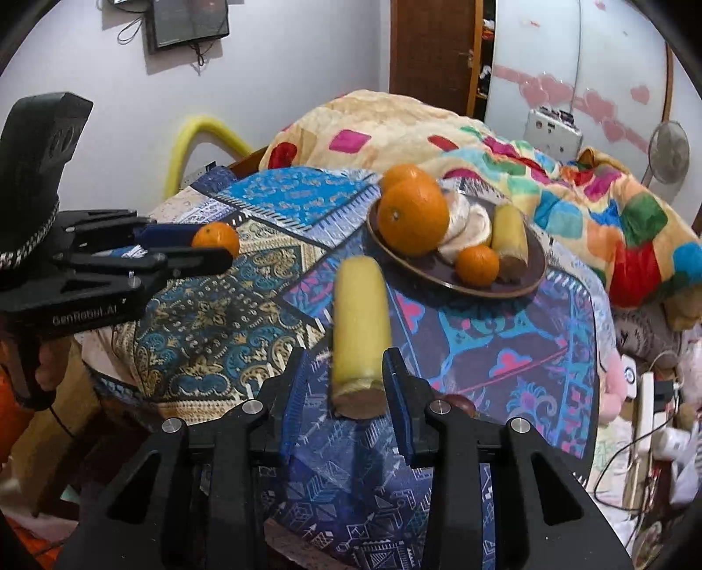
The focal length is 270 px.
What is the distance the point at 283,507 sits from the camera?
0.364 ft

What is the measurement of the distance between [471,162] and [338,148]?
30.8 cm

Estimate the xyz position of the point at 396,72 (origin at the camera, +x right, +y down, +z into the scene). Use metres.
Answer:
(0.531, -2.184, 2.019)

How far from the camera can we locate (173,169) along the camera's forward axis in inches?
38.97

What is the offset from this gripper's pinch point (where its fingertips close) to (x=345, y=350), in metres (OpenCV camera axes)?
(0.000, -0.003, 0.022)

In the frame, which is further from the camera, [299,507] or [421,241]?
[421,241]

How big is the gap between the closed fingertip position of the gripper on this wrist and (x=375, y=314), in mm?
47

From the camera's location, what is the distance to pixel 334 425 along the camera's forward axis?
145 mm

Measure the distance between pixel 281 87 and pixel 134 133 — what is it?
0.956 meters

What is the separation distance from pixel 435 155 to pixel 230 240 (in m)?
0.536

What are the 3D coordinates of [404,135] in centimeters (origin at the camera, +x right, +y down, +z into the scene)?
(14.9, -37.7, 56.8)

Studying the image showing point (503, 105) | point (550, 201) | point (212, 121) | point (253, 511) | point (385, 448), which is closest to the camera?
point (253, 511)

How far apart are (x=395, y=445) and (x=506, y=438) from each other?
8.9 centimetres

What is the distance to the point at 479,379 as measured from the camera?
6.46 inches

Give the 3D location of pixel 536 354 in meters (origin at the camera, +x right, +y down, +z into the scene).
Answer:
(0.155, 0.051, 0.173)

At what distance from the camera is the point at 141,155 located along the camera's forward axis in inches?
32.58

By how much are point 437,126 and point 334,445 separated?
835mm

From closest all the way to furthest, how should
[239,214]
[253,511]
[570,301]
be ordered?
[253,511], [570,301], [239,214]

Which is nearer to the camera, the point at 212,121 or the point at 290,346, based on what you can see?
the point at 290,346

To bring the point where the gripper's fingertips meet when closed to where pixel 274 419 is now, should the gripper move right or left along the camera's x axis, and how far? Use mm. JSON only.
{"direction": "left", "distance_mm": 22}

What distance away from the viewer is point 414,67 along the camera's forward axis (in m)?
1.893

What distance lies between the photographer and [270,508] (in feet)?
0.362

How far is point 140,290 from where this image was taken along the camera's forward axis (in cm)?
9.2

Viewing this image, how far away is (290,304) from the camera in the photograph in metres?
0.213

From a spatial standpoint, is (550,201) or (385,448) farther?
(550,201)

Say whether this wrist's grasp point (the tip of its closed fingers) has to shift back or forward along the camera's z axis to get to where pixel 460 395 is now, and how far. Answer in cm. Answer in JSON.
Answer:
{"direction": "forward", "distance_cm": 2.2}

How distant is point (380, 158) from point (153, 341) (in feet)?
1.762
